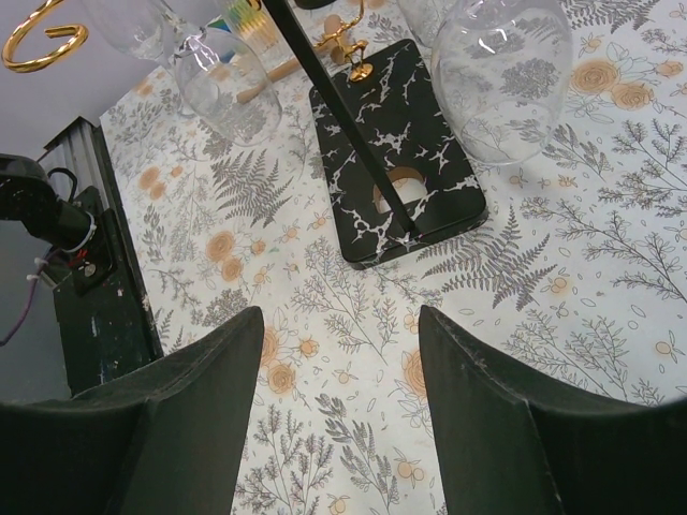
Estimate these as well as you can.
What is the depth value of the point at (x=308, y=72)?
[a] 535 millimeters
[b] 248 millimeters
[b] 248 millimeters

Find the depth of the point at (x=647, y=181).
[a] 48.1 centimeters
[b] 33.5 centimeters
[b] 33.5 centimeters

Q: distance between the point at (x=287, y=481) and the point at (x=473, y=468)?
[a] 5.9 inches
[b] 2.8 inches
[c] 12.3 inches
[c] 12.3 inches

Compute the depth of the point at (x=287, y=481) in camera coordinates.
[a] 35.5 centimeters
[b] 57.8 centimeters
[a] 35.5 centimeters

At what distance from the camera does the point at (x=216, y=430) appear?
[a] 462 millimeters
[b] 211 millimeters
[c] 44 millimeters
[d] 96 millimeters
[d] 96 millimeters

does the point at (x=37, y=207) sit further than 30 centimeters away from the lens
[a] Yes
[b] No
[a] Yes

